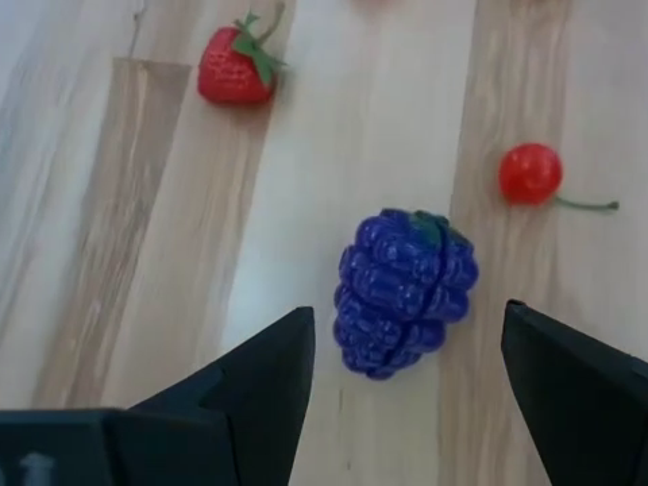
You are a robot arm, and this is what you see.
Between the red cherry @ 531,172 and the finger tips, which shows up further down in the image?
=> The finger tips.
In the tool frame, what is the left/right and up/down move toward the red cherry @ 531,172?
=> 5.6 cm to the right, 2.4 cm up.
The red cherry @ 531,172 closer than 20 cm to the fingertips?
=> Yes.
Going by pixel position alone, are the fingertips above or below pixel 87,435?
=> Above.
